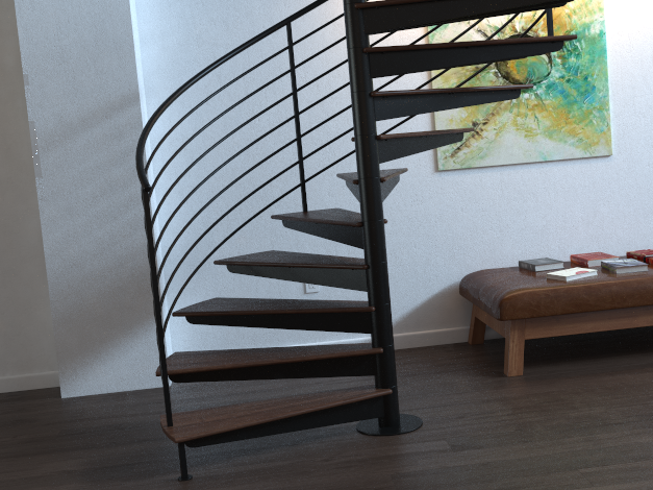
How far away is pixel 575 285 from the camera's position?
4799mm

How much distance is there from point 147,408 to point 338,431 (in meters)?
1.19

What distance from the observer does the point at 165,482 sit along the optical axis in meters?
3.71

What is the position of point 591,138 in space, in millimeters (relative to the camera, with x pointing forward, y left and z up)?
(5605, -1620, 654)

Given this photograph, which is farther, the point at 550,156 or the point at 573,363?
the point at 550,156

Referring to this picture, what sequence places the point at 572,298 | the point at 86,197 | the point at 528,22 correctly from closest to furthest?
the point at 572,298, the point at 86,197, the point at 528,22

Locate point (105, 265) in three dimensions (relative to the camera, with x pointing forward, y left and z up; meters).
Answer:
(5.14, 1.22, -0.11)

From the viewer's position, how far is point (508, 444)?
377 centimetres

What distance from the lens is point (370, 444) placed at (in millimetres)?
3928

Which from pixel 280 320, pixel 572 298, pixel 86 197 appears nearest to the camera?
pixel 280 320

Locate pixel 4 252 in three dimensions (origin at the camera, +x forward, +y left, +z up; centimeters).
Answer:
(538, 185, -4)

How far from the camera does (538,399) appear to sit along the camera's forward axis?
14.2 feet

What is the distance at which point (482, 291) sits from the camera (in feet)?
16.7

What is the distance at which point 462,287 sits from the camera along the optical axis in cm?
549

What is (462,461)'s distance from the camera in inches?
143

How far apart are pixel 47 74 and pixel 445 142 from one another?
217 cm

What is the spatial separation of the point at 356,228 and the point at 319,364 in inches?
24.6

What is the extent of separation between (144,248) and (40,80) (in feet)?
3.47

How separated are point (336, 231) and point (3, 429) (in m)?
1.97

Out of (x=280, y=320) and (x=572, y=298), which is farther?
(x=572, y=298)

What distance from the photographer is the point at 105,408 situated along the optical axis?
4.90 metres

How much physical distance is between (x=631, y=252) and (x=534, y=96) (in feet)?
3.62

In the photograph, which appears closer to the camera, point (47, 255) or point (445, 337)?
point (47, 255)
